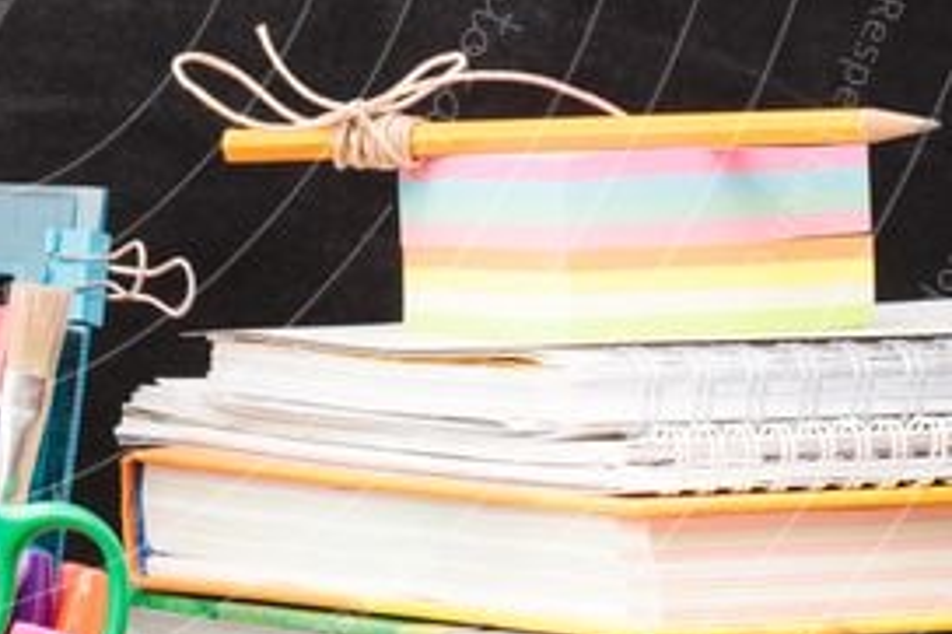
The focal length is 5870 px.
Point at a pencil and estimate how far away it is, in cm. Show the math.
Location: (586, 134)
Edge pixels: (222, 148), (936, 120)
Apparent span = sqrt((936 - 222)^2 + (148 - 120)^2) = 715 px
Physical span ≈ 17.1 cm
Distance from the camera = focal length * physical span / apparent span = 5870 * 17.1 / 715 = 140.4 cm
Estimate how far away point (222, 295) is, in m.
1.675
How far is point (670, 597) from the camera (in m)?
1.322
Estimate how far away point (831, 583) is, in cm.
134.2
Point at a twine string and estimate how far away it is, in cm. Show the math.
Location: (351, 113)
Edge pixels: (183, 92), (624, 110)
Apparent span = sqrt((624 - 183)^2 + (110 - 92)^2) = 441 px
Physical span ≈ 10.9 cm
Distance from the camera = focal length * physical span / apparent span = 5870 * 10.9 / 441 = 145.1 cm
